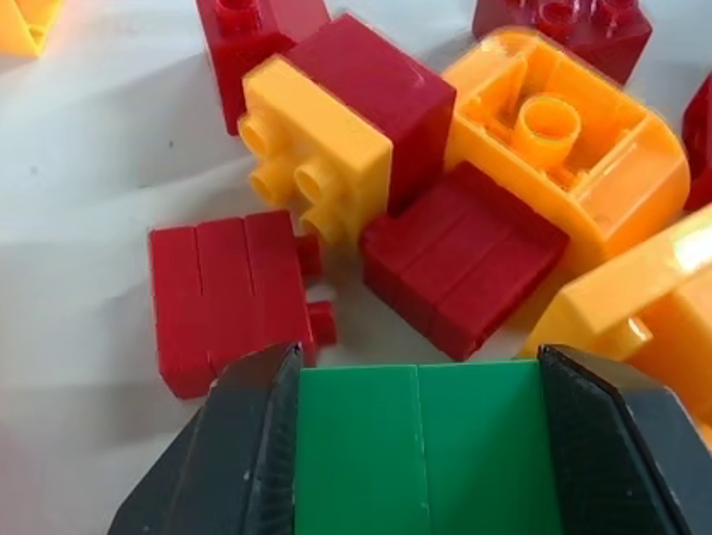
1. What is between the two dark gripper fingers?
A green block
2. Which is closer: the green block near [435, 462], the spot at [9, 292]?
The green block near [435, 462].
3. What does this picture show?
It shows a gripper with a green block between its fingers, above a white surface strewn with red and yellow-orange toy bricks.
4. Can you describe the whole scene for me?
Red and yellow-orange toy building bricks are scattered over a white surface. At the bottom, two dark gripper fingers are on either side of a green block. Some of the bricks lie on their sides, and several are cut off by the edges of the photo.
